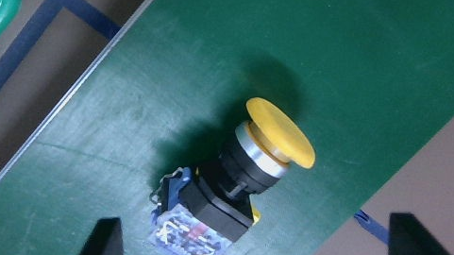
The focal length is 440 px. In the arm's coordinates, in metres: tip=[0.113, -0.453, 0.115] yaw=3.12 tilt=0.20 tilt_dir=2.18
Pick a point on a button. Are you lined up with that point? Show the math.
Button: pixel (232, 179)
Spot straight below the gripper: (237, 178)
Error right in the picture: about -0.002 m
Error up in the picture: about -0.001 m
Picture right, in the arm's axes = (cos(yaw), sin(yaw)) = (cos(3.12), sin(3.12)) = (-1.000, 0.022)
Picture up, in the arm's axes = (-sin(yaw), cos(yaw)) = (-0.022, -1.000)
Move = error right * picture right + error up * picture up = -0.002 * (-1.000, 0.022) + (-0.001) * (-0.022, -1.000) = (0.002, 0.001) m
Target = tip + move = (0.113, -0.453) + (0.002, 0.001) = (0.115, -0.452) m
Distance to move = sqrt(0.002^2 + 0.001^2) = 0.002 m
Lined up (within 0.02 m)? 0.002 < 0.02, so yes
